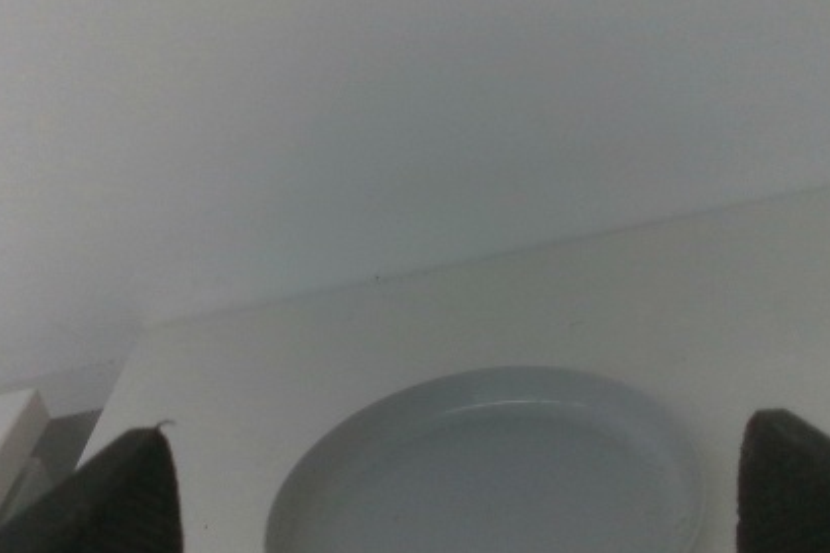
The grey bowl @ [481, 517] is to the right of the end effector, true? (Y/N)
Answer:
Y
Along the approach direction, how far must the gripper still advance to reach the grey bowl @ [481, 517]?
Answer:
about 236 millimetres
